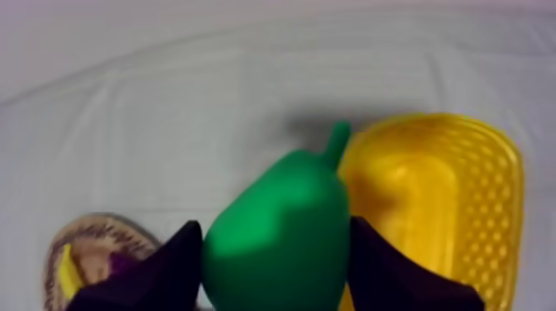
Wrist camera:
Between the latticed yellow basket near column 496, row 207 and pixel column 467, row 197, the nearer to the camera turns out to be the latticed yellow basket near column 496, row 207.
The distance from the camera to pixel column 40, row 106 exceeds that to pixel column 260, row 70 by 2.5 inches.
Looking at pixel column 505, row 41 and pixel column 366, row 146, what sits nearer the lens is pixel column 366, row 146.
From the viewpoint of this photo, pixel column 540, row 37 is 13.4 inches away.
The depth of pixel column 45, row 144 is 17.5 inches.
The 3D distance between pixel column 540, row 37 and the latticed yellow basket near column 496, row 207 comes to 11.2 inches.
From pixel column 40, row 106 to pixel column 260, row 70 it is 16.9 inches.
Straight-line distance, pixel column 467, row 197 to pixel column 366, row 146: 5.9 inches.
